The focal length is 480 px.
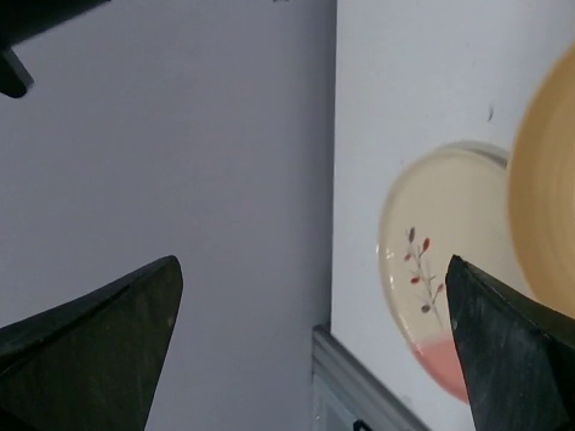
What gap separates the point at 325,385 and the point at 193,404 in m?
0.178

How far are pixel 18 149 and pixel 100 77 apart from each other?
10.0 cm

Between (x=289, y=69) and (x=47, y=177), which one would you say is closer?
(x=47, y=177)

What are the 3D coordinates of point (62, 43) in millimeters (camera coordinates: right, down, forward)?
(-204, -157, 447)

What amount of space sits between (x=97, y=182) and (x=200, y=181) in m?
0.104

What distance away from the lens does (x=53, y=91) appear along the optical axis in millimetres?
455

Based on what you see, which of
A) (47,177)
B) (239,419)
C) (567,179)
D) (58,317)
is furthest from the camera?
(239,419)

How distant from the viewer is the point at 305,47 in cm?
54.4

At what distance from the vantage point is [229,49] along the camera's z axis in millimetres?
510

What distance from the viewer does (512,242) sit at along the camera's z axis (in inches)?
11.27

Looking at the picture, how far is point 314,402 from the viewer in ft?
2.296

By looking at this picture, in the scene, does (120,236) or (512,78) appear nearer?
(512,78)

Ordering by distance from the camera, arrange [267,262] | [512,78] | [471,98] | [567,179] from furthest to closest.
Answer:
[267,262]
[471,98]
[512,78]
[567,179]

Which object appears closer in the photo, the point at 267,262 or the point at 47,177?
the point at 47,177

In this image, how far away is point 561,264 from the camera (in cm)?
27.8

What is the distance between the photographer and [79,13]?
0.169 meters

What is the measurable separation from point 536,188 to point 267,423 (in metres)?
0.536

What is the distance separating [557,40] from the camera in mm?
275

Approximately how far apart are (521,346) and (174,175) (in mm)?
471

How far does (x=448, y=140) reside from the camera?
1.234ft

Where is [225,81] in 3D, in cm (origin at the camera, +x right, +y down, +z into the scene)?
(-6.6, -14.3, 51.7)

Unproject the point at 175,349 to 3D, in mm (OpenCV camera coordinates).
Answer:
(-133, 159, 582)

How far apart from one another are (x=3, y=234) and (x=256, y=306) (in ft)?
0.945
